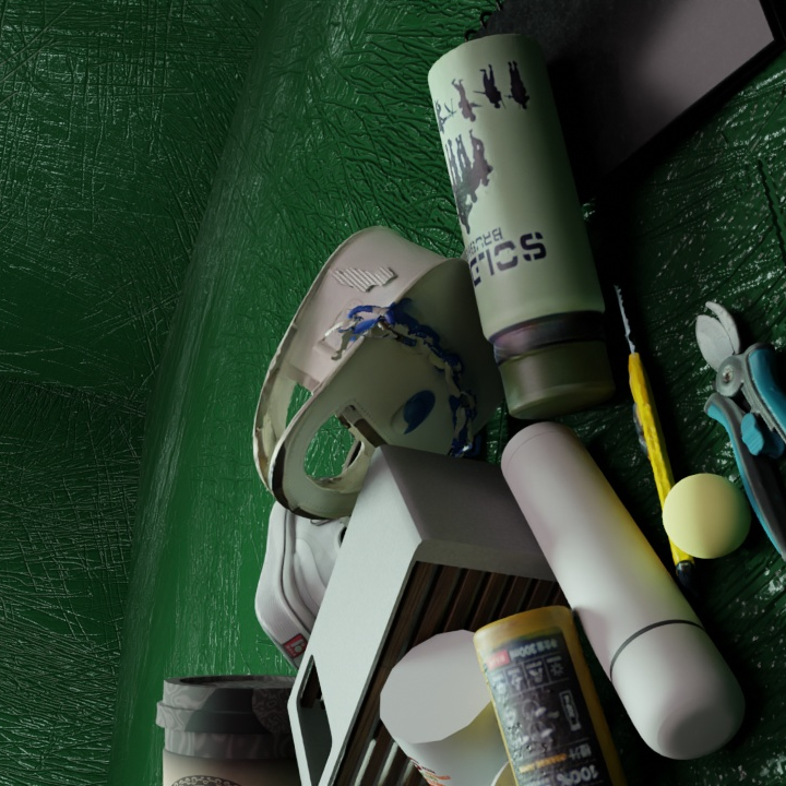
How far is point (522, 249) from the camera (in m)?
0.585
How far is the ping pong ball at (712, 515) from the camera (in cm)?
47.4
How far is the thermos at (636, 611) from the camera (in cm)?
53.3
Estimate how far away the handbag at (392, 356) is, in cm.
68.5
